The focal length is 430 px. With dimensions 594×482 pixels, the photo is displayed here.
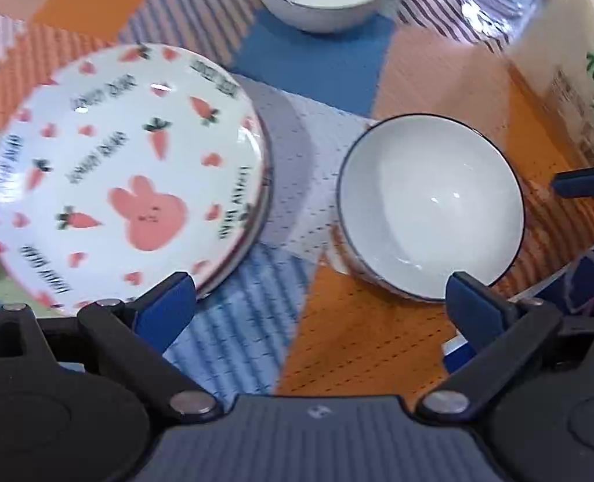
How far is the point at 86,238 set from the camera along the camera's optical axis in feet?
0.879

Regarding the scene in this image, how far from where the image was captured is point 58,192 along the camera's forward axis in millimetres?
276

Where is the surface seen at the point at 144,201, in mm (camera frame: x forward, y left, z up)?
(277, 102, 24)

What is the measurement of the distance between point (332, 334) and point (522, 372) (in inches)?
8.42

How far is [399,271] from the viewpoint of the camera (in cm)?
25.9

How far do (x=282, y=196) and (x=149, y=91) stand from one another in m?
0.128

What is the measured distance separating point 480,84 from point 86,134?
0.333m

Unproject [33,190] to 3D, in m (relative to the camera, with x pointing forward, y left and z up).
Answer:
(0.272, 0.191, 0.030)

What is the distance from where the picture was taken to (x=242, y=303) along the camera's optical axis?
0.284 metres

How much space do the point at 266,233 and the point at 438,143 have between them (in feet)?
0.431

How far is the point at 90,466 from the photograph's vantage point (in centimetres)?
4.7

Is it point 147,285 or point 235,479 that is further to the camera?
point 147,285

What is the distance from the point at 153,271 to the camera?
0.263 metres

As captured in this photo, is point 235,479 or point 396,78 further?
point 396,78

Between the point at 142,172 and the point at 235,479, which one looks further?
the point at 142,172

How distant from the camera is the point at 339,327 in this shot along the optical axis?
284 mm

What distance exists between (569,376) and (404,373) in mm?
223

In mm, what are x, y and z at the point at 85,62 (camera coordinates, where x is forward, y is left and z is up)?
(282, 163, 129)

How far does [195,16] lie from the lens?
0.359 m

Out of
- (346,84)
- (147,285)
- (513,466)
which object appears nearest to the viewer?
(513,466)

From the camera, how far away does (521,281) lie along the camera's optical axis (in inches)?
11.48

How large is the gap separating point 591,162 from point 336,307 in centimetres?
23.7

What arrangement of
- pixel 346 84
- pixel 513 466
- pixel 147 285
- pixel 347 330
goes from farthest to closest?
pixel 346 84 > pixel 347 330 > pixel 147 285 > pixel 513 466
